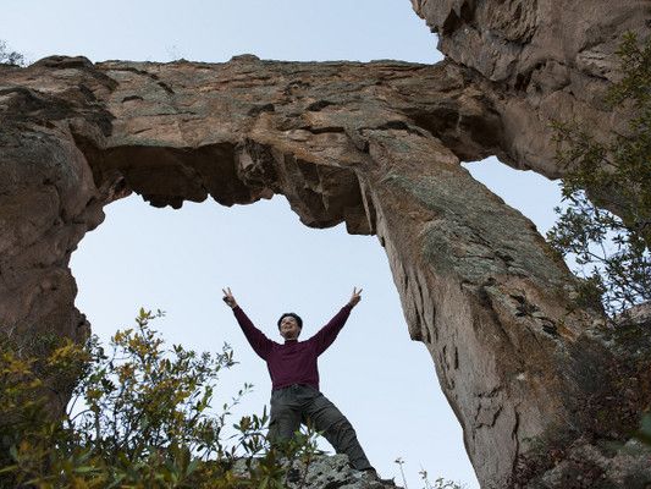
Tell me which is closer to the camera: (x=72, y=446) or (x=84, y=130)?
(x=72, y=446)

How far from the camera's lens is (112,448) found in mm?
5132

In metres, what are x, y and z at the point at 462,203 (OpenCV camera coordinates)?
(2.54, -0.76, 13.21)

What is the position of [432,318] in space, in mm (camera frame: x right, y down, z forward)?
(1695, 1165, 11197)

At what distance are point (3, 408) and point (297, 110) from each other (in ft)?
49.4

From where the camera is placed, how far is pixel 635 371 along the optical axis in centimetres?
710

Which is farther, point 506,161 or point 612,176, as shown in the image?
point 506,161

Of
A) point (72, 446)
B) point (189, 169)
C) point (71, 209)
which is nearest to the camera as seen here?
point (72, 446)

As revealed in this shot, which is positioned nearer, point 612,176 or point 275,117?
point 612,176

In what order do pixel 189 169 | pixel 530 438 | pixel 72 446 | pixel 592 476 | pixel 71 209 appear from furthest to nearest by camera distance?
pixel 189 169 → pixel 71 209 → pixel 530 438 → pixel 592 476 → pixel 72 446

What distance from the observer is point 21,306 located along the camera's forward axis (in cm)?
1269

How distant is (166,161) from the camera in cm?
1773

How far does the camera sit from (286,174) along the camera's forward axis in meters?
16.7

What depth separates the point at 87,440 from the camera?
5.02 metres

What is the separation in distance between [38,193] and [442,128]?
10.9 metres

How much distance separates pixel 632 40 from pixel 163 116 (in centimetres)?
1276

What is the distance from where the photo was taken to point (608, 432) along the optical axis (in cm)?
669

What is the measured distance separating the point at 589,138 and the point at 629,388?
11.6 feet

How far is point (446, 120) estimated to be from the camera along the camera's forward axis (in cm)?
1950

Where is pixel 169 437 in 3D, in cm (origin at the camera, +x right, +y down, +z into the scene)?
(-111, 137, 505)

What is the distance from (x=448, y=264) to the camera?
35.4 ft

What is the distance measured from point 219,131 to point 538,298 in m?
10.3

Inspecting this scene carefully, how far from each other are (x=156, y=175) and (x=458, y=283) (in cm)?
1026
